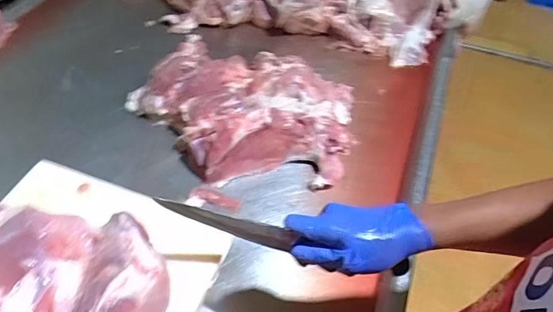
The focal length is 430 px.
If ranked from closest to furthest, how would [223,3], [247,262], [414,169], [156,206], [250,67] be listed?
[156,206], [247,262], [414,169], [250,67], [223,3]

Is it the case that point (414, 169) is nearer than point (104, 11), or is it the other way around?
point (414, 169)

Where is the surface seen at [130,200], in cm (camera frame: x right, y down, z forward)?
(-19.6, 6.0, 55.4)

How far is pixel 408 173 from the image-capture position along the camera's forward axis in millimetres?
860

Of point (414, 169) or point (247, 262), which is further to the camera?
point (414, 169)

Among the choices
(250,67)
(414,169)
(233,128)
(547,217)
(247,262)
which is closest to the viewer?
(547,217)

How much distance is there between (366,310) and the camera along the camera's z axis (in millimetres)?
659

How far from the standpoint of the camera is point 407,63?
45.03 inches

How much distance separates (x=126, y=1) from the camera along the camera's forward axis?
118.7 centimetres

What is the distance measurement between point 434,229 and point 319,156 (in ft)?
1.353

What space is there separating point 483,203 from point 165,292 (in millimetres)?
340

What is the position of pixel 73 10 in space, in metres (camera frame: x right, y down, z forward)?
(-0.561, -0.404, 1.133)

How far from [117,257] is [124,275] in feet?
0.109

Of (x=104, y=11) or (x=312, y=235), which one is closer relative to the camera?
(x=312, y=235)

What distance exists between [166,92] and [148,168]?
0.172 metres

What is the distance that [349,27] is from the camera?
45.91 inches

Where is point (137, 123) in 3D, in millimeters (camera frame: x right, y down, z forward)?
(-300, -70, 895)

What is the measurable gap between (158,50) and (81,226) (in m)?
0.665

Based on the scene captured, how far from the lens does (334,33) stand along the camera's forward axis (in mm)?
1166

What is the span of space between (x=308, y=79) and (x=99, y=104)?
0.478m

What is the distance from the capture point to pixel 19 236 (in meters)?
0.432

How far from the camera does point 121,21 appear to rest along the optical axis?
1108 millimetres

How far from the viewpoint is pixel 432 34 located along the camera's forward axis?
121.9 cm
